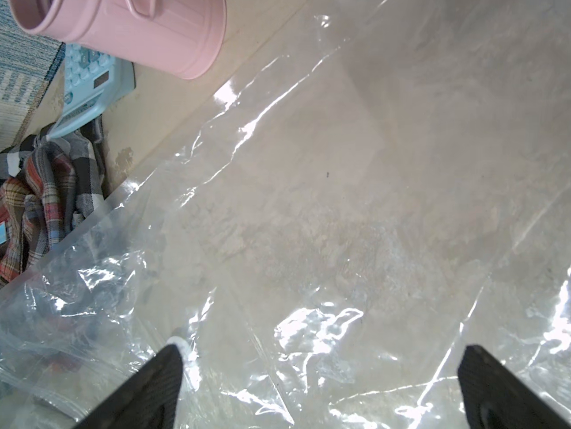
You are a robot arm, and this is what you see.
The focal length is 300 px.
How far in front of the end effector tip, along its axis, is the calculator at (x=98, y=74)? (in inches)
11.3 inches

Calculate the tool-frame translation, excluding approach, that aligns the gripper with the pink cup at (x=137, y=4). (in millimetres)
left by 126 millimetres; up by 108 millimetres

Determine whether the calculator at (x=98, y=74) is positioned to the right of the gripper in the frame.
no

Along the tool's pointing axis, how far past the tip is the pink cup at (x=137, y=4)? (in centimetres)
17.0 centimetres

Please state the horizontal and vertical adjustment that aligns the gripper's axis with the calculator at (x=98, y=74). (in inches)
left by 9.8 inches; up by 2.3 inches

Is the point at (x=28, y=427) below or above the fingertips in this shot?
below

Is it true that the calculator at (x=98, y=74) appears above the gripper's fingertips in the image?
yes

